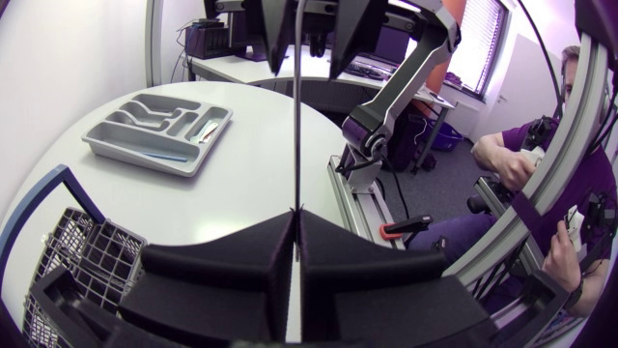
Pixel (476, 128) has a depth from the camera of 277.4 cm.
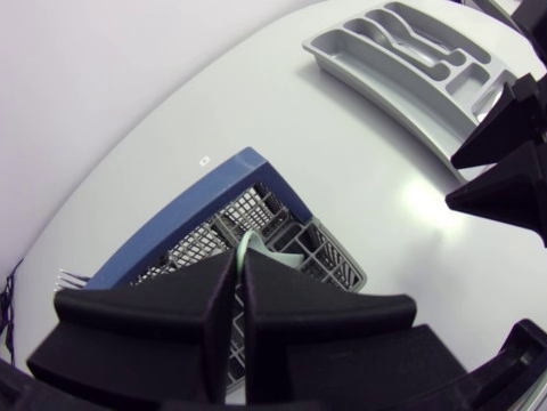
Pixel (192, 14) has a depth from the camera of 45.6 cm.
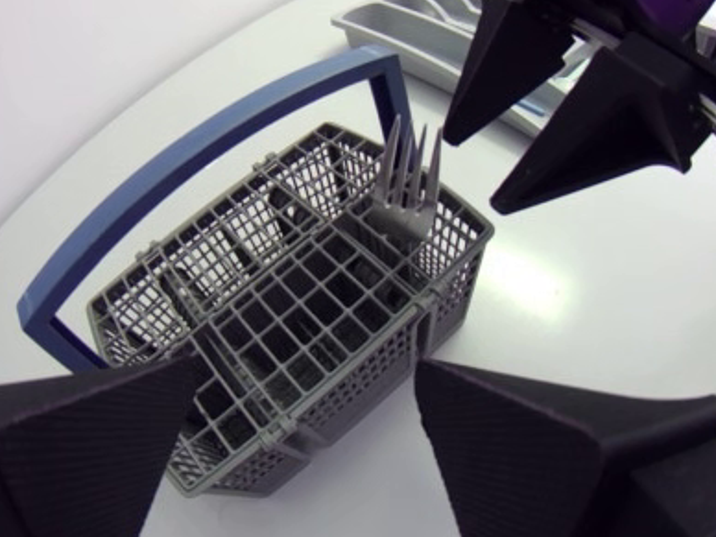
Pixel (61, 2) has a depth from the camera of 40.0 cm.
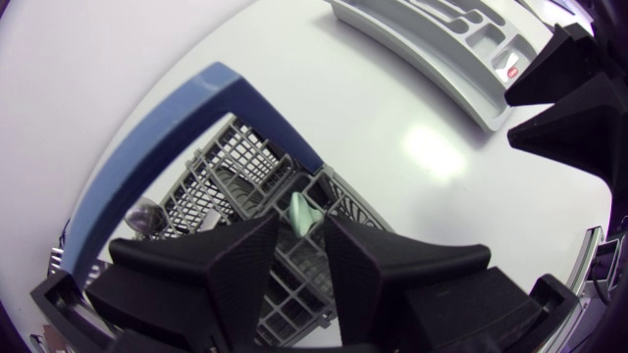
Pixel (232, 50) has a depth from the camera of 40.0 cm.
